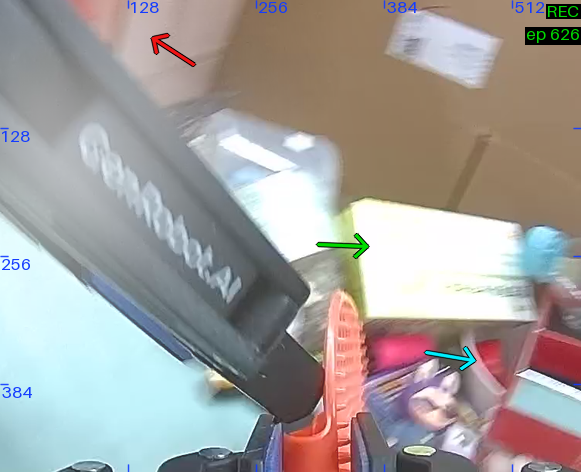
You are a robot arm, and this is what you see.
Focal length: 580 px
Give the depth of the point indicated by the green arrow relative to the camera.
12.0 inches
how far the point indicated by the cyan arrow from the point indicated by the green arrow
3.5 inches
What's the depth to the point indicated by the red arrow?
17.1 inches
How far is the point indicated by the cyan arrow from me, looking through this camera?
12.0 inches
